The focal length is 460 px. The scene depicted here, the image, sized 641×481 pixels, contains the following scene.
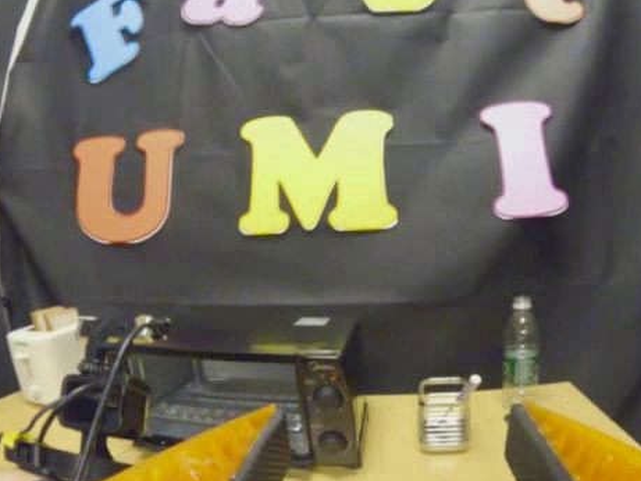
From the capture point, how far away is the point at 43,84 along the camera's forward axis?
1032 millimetres

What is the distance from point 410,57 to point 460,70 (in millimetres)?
123

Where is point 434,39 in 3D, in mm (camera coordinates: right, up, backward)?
(255, 548, -941)

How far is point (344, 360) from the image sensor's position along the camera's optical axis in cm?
56.5

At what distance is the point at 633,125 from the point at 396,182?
2.004ft

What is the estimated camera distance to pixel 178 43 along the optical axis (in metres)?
1.01

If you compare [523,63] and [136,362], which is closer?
[136,362]

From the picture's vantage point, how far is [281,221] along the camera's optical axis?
98.3cm

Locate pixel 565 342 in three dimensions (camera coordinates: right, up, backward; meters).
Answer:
(0.541, -0.266, -0.867)

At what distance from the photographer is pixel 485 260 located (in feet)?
2.97

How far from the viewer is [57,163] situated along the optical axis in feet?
3.39

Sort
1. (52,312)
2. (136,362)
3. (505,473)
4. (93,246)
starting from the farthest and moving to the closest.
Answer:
(93,246) > (52,312) > (136,362) > (505,473)

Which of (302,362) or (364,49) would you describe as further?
(364,49)

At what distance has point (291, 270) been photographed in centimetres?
97.2

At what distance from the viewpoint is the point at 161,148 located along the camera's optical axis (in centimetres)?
101.3

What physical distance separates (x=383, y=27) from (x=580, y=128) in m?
0.55

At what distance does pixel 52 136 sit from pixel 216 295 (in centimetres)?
68.3

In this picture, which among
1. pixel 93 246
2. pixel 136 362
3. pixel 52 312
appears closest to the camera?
pixel 136 362

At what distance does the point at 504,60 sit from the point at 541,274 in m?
0.58

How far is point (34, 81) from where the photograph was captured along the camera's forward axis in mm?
1031

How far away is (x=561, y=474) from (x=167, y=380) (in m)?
0.73

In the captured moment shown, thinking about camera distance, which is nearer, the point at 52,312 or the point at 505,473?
the point at 505,473

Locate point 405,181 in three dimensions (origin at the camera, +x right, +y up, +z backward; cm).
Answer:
(18.2, 14.6, -94.5)
